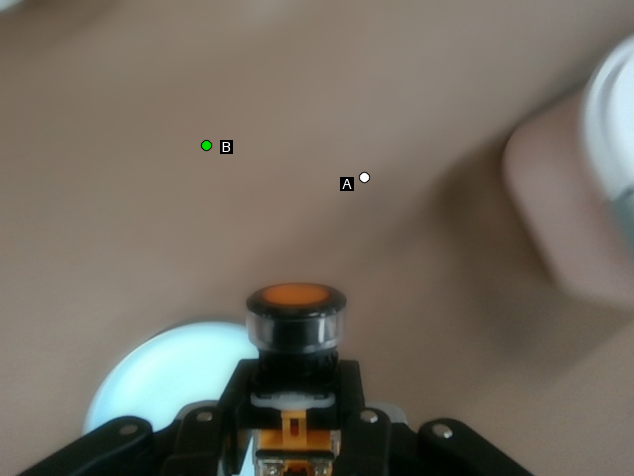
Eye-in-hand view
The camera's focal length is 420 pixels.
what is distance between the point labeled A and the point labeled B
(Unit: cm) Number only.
15.0
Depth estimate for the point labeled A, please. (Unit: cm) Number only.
40.7
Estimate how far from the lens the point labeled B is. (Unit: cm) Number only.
37.9
